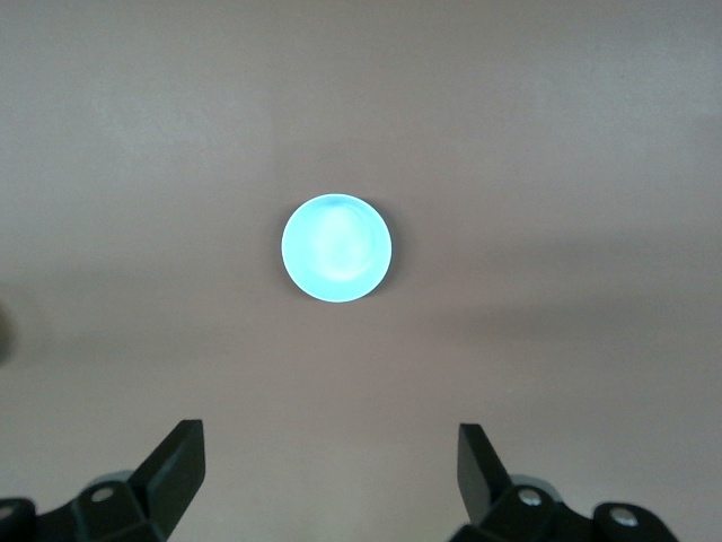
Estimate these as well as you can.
> Estimate the blue bowl's real width, not how big it looks in the image. Give it in mm. Answer in a sentence.
Measured across, the blue bowl comes to 124 mm.
